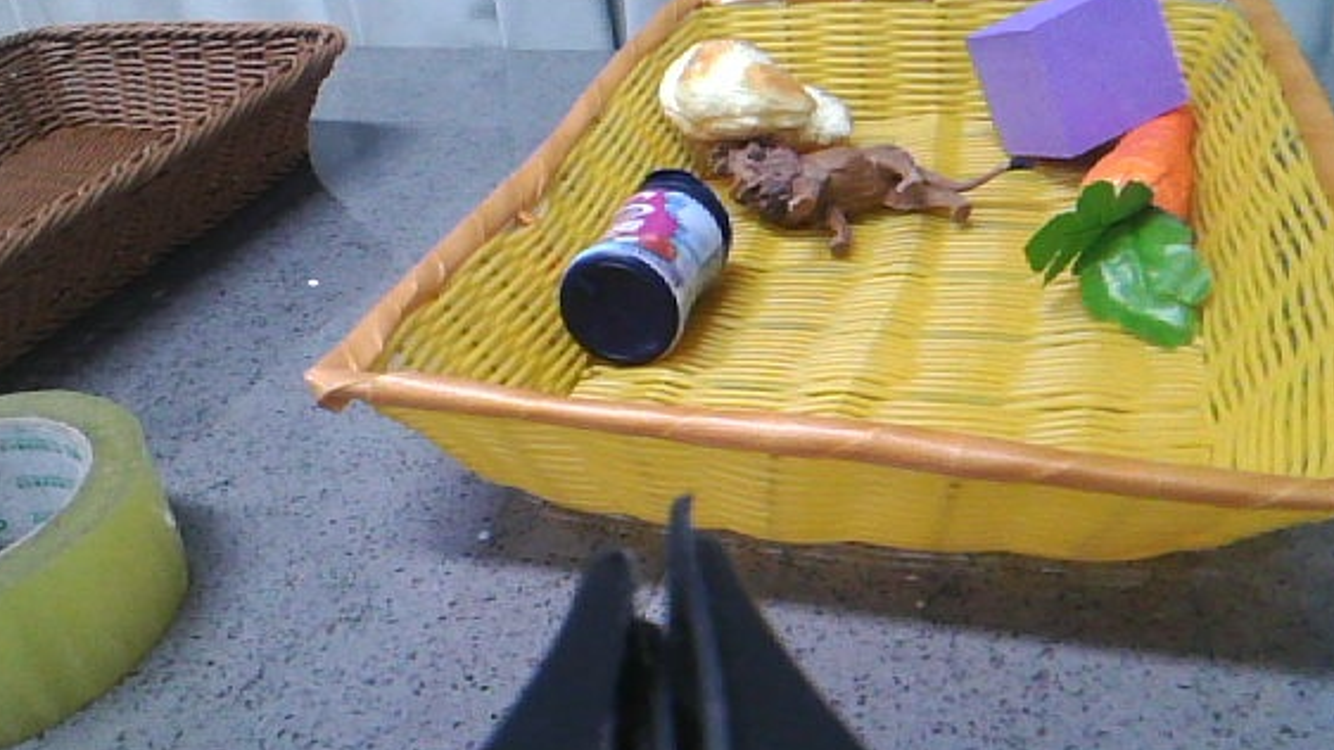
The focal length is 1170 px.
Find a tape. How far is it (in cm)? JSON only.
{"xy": [36, 563], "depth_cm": 31.2}
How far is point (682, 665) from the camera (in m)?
0.092
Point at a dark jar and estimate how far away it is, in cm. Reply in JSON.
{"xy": [632, 285], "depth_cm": 41.8}
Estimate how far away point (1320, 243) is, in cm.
36.3
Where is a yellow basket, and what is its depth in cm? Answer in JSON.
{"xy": [907, 392], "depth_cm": 40.8}
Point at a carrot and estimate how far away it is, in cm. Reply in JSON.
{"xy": [1154, 153], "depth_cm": 46.6}
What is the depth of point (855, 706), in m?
0.304
